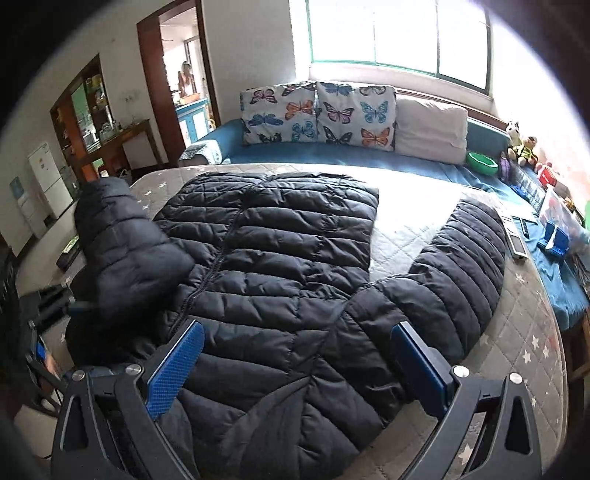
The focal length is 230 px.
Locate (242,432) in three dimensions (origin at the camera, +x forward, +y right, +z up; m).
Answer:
(0.134, -0.045, -0.144)

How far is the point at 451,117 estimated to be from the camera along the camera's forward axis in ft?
3.625

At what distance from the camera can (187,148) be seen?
1.243 meters

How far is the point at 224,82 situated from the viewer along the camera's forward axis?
1475 millimetres

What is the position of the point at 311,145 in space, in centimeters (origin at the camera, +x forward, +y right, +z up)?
(146.3, 9.5, 75.2)

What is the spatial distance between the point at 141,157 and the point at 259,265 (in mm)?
2880

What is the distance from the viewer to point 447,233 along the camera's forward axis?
11.44 inches

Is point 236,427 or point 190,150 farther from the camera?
point 190,150

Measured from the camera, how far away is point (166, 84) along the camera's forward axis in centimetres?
160.0

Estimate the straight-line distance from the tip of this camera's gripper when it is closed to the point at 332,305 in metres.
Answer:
0.102

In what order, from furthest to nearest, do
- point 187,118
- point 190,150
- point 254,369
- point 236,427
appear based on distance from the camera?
point 187,118 → point 190,150 → point 254,369 → point 236,427

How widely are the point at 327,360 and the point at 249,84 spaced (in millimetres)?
2021

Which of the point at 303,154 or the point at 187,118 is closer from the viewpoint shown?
the point at 303,154

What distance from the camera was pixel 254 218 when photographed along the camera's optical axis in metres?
0.345

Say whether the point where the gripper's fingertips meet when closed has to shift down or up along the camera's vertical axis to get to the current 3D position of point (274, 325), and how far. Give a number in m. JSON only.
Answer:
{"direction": "down", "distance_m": 0.035}

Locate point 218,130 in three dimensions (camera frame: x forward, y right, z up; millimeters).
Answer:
(1387, -573, 885)

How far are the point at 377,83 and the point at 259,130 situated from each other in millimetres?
1255

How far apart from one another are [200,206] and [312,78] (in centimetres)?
212.2

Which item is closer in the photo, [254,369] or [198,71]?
[254,369]

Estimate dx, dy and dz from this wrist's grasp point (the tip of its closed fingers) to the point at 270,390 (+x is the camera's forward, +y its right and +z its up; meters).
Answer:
(0.037, -0.024, -0.082)

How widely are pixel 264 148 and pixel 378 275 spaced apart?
4.862 feet

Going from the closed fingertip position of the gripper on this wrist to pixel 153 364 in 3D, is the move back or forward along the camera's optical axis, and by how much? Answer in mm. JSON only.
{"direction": "back", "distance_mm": 64}

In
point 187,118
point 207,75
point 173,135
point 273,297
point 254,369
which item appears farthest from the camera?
point 187,118

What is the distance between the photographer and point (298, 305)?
0.226 meters

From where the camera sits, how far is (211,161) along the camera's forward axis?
124.5 centimetres

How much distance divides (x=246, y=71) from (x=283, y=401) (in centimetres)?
207.8

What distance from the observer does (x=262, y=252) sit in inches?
11.98
